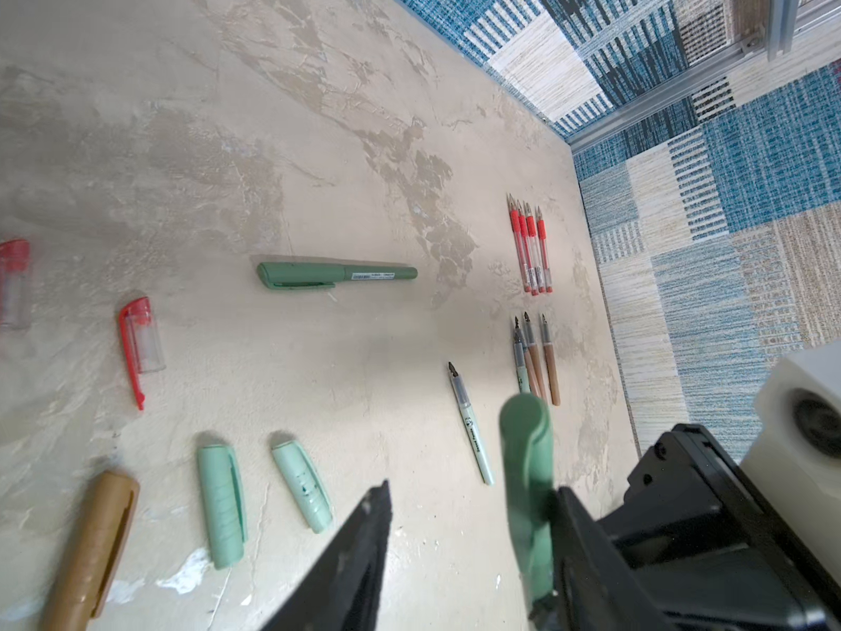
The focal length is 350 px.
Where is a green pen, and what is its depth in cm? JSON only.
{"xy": [280, 274], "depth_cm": 23.2}
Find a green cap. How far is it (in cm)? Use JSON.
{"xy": [217, 458], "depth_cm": 18.8}
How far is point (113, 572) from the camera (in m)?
0.156
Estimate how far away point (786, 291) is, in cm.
63.2
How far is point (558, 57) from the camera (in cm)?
60.8
